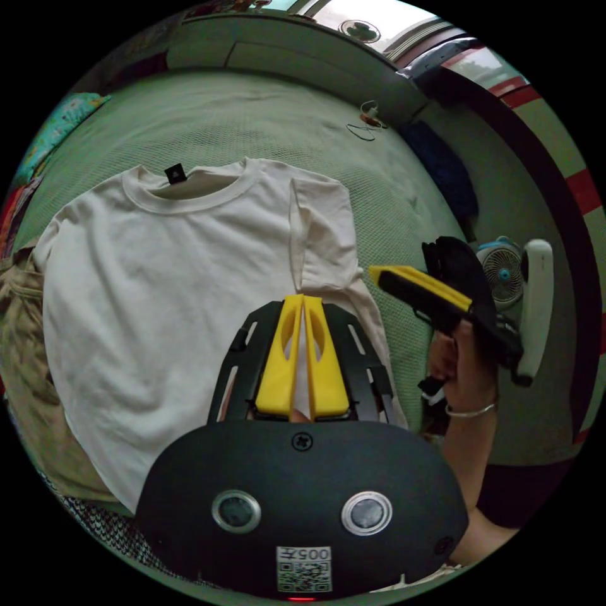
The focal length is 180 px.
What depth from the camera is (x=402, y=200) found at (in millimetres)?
455

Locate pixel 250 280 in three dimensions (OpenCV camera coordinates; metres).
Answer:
(-0.074, -0.037, 0.229)

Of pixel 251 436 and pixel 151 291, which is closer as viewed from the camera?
pixel 251 436

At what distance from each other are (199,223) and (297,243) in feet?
0.482

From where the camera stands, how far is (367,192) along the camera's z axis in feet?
1.243

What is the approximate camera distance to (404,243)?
0.388 m

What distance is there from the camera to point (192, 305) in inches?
7.56

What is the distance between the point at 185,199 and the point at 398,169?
2.550 ft

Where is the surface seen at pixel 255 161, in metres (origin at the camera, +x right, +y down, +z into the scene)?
(-0.092, -0.263, 0.250)

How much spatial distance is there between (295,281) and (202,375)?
6.94 inches

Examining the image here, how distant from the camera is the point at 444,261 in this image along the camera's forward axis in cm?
33.3

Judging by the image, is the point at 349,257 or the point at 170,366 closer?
the point at 170,366

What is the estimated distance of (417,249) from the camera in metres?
0.413

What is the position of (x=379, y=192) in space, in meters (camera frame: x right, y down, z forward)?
(0.200, -0.315, 0.404)

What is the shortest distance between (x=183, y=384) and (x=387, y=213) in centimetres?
53.6

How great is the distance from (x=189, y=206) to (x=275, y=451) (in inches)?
11.30

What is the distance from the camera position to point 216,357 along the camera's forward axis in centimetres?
19.6

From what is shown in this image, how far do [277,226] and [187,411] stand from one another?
0.924 feet

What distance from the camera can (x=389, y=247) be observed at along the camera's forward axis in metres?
0.358

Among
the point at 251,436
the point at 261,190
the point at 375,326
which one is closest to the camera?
the point at 251,436

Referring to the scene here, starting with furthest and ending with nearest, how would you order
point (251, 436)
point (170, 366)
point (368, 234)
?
point (368, 234), point (170, 366), point (251, 436)

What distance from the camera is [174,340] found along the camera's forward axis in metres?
0.176

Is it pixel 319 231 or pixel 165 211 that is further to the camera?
pixel 319 231
